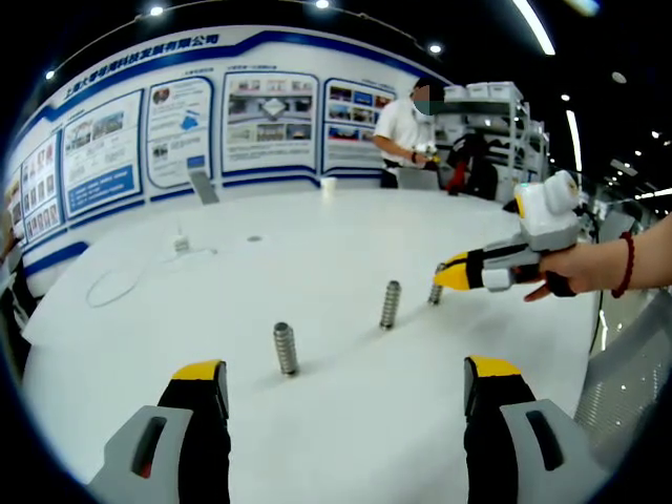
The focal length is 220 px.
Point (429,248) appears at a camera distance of 46 cm.
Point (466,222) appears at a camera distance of 71 cm.
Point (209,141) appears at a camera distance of 158 cm.
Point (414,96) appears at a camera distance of 118 cm.
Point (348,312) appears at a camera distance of 26 cm.
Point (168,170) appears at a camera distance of 148 cm.
